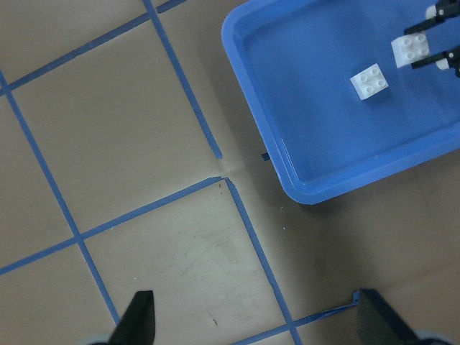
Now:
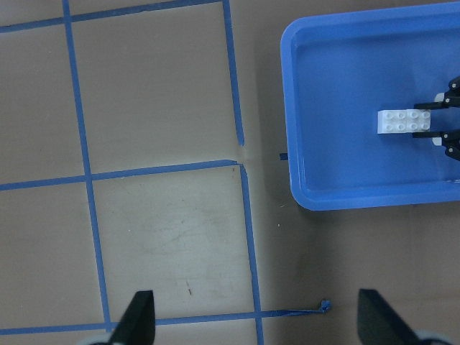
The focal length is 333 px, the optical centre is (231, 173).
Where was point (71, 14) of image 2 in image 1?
[8, 83]
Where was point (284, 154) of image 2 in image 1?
[266, 153]
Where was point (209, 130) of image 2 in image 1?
[182, 153]
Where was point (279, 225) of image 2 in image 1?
[284, 228]
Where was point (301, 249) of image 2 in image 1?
[315, 245]
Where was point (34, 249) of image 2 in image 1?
[50, 323]
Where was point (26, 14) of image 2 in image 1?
out of view
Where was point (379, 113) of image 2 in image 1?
[351, 80]
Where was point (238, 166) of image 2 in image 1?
[223, 181]
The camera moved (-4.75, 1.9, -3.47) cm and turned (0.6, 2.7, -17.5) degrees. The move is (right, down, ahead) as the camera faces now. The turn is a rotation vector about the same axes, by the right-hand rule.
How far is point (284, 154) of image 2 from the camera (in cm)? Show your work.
Same point in image 1: (266, 153)
Lens distortion: small
Without the rotation = (266, 153) rotated by (-0.6, -2.7, 17.5) degrees = (254, 166)
Disparity in x = 254 - 284 = -30 px
Pixels from centre = 254 - 231 = 23 px
Depth = (focal length * move right - pixels from centre * move ahead) / disparity = (333 * (-4.75) - 23 * (-3.47)) / (-30) = (-1581.75 - (-79.81)) / (-30) = -1501.94 / (-30) = 50.1 cm
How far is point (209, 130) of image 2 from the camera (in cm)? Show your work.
Same point in image 1: (182, 153)
Lens distortion: small
Without the rotation = (182, 153) rotated by (-0.6, -2.7, 17.5) degrees = (174, 140)
Disparity in x = 174 - 209 = -35 px
Pixels from centre = 174 - 231 = -57 px
Depth = (focal length * move right - pixels from centre * move ahead) / disparity = (333 * (-4.75) - (-57) * (-3.47)) / (-35) = (-1581.75 - 197.79) / (-35) = -1779.54 / (-35) = 50.8 cm
